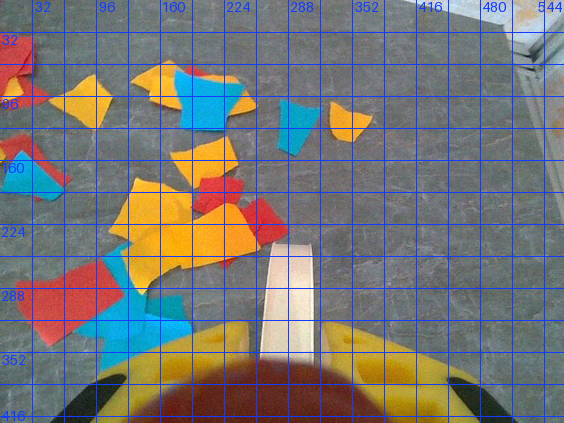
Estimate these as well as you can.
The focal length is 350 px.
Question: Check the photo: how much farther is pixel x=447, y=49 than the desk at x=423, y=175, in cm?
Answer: ~10cm

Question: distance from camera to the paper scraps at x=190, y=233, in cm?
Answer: ~29cm

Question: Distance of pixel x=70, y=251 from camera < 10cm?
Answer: no

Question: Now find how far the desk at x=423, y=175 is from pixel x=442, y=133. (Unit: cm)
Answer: ~7cm

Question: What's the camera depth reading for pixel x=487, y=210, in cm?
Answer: ~37cm

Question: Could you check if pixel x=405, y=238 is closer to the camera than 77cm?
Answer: yes

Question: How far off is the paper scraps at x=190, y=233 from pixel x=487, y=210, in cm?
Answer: ~31cm

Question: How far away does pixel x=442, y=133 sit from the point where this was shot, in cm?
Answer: ~40cm

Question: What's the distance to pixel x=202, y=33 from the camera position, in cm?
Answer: ~40cm

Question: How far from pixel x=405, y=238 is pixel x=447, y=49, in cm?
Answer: ~31cm

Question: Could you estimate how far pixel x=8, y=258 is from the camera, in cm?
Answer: ~26cm

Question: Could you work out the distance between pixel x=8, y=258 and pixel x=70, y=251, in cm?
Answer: ~4cm

